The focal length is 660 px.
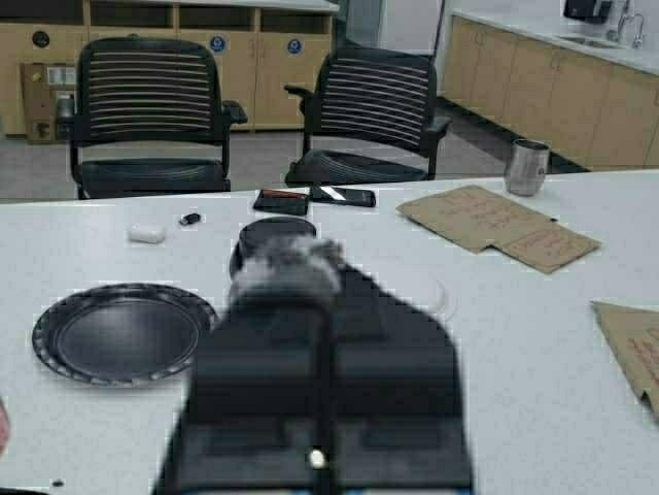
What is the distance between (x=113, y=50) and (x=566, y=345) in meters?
1.615

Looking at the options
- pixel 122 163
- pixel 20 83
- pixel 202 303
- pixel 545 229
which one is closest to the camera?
pixel 202 303

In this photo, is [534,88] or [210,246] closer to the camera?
[210,246]

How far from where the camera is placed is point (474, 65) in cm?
476.5

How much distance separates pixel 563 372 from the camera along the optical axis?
82.1 cm

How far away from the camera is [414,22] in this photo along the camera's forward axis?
17.785 feet

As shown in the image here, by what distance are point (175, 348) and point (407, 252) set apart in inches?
16.90

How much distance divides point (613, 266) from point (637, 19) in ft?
12.177

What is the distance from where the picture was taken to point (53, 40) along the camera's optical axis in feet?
11.398

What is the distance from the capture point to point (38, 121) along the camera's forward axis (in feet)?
11.543

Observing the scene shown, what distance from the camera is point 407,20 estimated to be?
5.405 m

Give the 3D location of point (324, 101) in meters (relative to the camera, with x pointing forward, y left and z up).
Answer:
(2.210, 0.105, 0.434)

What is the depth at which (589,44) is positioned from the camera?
4.084 m

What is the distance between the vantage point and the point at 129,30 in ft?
11.805

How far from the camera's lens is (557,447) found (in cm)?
69.8

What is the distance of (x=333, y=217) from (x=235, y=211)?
170mm

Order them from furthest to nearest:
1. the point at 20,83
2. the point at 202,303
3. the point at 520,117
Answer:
the point at 520,117 → the point at 20,83 → the point at 202,303

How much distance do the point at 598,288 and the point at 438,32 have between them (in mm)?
3850

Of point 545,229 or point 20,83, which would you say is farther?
point 20,83

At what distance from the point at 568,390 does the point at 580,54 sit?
3.574 meters

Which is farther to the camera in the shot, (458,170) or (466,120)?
(466,120)

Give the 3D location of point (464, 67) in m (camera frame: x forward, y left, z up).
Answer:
(4.851, -0.794, 1.205)

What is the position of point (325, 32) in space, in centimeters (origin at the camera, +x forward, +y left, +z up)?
(392.4, 18.0, 118.2)
